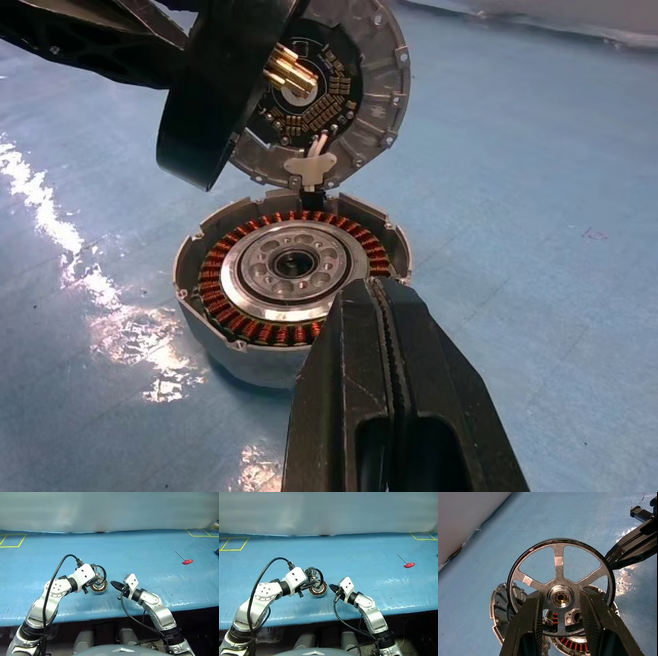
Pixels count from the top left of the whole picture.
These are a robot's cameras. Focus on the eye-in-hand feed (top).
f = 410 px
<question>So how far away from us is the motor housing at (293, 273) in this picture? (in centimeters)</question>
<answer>Around 18.0 centimeters.</answer>
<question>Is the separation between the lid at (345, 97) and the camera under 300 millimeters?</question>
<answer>Yes.</answer>
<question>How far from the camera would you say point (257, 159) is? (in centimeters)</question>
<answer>It's about 19.7 centimeters away.</answer>
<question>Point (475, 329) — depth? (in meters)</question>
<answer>Its depth is about 0.185 meters.</answer>
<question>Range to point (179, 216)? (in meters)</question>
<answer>About 0.252 meters from the camera.</answer>
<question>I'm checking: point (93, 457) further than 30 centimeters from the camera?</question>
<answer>No.</answer>
